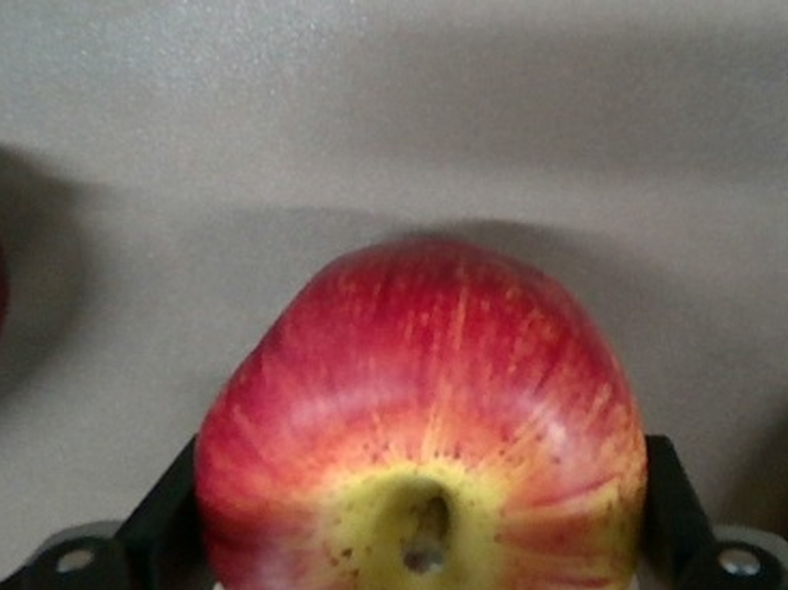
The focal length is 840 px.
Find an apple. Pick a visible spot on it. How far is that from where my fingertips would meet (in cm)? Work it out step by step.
Where the fingertips would meet: pixel (431, 495), depth ≈ 16.4 cm
Apple: pixel (421, 466), depth ≈ 11.8 cm
Ahead = object depth − fingertip depth = 11.8 − 16.4 = -4.6 cm
Right of the fingertips ≈ 0.2 cm
Down from the fingertips ≈ -2.2 cm
Total distance = √(ahead² + right² + down²) = √((-4.6)² + 0.2² + (-2.2)²) = 5.1 cm
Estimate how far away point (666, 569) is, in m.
0.122
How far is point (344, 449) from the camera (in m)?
0.117
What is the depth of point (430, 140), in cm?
17.4
